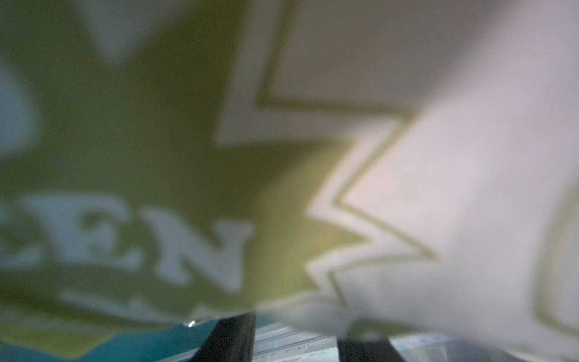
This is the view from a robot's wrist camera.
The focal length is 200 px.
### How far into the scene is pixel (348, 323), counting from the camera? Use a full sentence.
From the lens, pixel (348, 323) is about 6.9 centimetres away.

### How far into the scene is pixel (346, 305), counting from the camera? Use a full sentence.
From the lens, pixel (346, 305) is about 6.6 centimetres away.

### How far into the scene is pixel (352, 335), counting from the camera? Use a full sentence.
From the lens, pixel (352, 335) is about 6.3 centimetres away.

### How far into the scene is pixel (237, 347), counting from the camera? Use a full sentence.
From the lens, pixel (237, 347) is about 7.3 centimetres away.

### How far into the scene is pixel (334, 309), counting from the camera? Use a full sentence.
From the lens, pixel (334, 309) is about 6.4 centimetres away.

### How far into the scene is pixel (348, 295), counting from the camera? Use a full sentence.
From the lens, pixel (348, 295) is about 6.1 centimetres away.

